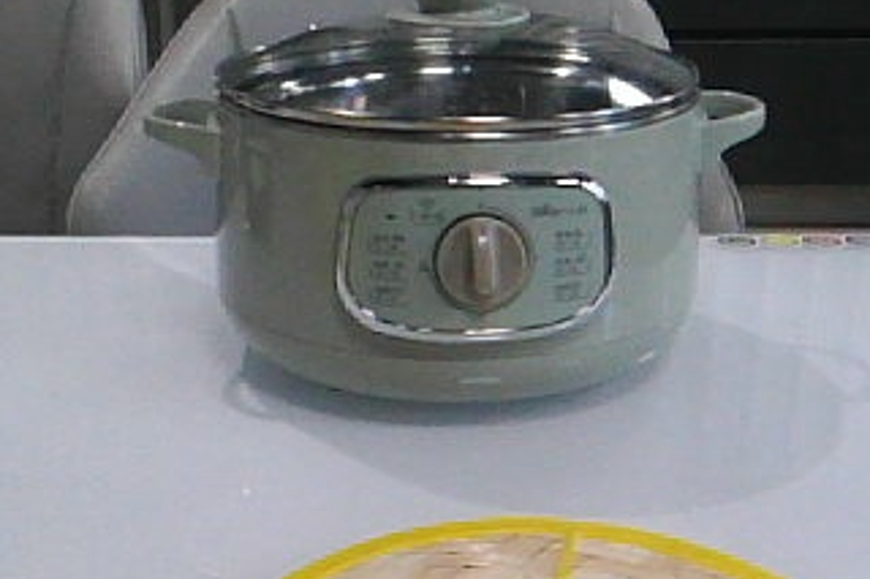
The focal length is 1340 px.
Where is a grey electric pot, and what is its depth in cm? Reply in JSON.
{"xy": [460, 178], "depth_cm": 56.1}
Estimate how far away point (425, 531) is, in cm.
48.8
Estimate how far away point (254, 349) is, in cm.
70.2
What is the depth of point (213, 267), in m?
0.821
